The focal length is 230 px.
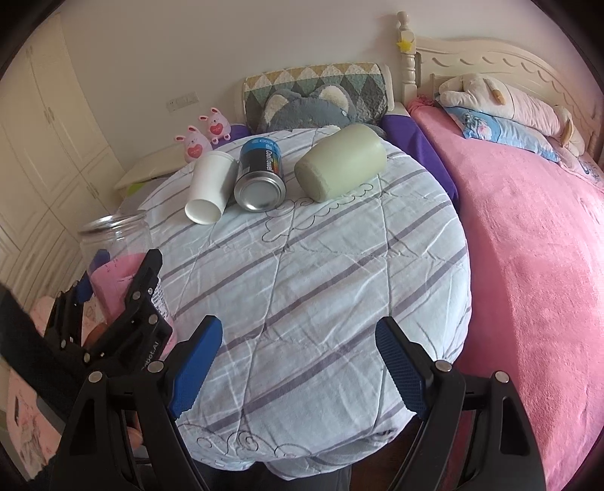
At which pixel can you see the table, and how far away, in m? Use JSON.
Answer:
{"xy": [321, 283], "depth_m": 0.211}

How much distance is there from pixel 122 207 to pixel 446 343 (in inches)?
61.23

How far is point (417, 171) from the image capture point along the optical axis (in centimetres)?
29.8

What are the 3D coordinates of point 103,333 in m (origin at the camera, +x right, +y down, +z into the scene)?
(-0.128, 0.049, 0.107)

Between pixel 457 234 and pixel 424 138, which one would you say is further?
pixel 424 138

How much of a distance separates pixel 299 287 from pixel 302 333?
4.5 cm

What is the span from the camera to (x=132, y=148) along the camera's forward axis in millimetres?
1405

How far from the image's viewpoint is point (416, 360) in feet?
0.247

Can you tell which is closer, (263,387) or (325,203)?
(263,387)

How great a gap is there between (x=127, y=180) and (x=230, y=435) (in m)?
1.720

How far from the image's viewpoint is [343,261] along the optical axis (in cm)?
22.3

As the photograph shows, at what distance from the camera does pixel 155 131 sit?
1.277 metres

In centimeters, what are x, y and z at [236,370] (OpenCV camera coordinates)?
(-5.1, 9.3, 17.4)

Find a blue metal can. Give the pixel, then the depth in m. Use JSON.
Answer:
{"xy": [261, 176], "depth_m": 0.256}

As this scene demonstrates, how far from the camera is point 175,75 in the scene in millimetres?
939

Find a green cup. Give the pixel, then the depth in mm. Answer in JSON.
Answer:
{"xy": [340, 166], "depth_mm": 250}

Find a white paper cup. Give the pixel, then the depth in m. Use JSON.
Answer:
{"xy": [210, 187], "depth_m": 0.275}

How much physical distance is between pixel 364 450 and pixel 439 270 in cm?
19.8

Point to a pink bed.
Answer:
(529,227)

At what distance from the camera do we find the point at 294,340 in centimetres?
18.2

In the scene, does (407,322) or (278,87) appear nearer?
(407,322)

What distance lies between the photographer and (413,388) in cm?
6.9
